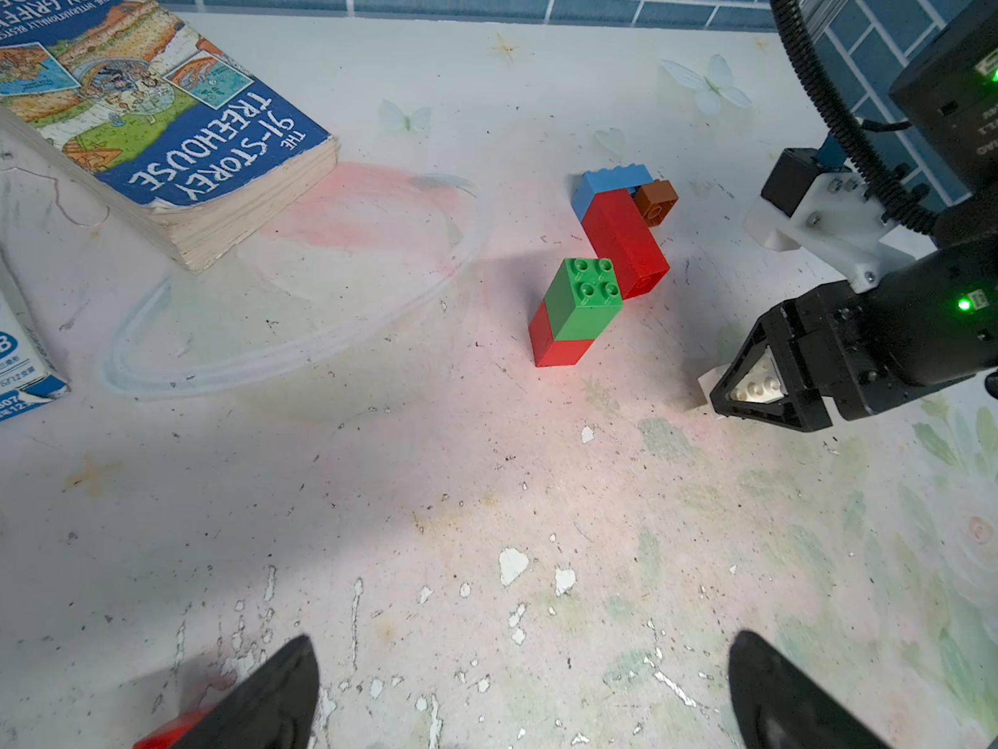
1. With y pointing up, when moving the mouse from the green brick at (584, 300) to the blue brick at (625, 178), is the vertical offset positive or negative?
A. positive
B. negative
A
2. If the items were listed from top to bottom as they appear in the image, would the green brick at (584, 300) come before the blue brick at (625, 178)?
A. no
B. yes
A
